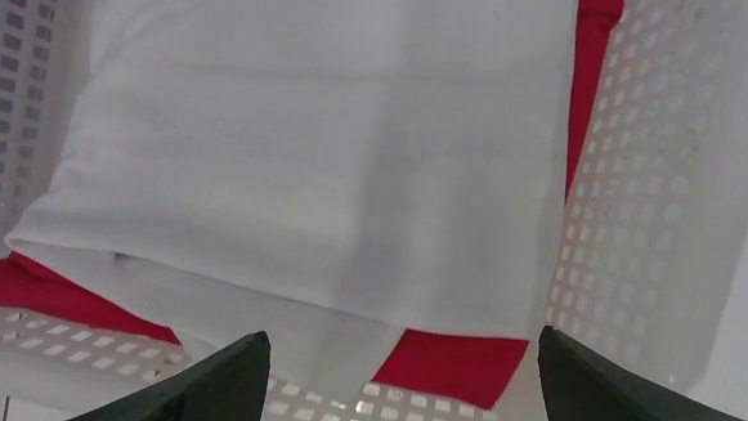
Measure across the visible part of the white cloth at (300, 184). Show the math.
True size: about 22.3 cm
Edges: (53, 184), (563, 184)
Apparent size = 563 - 53 = 510 px
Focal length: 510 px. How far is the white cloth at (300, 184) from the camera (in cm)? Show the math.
Depth = focal length * true size / apparent size = 510 * 22.3 / 510 = 22.3 cm
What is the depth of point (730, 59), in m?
0.162
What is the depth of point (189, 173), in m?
0.217
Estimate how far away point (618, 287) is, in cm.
19.5
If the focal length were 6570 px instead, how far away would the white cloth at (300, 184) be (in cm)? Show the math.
Depth = focal length * true size / apparent size = 6570 * 22.3 / 510 = 287.3 cm
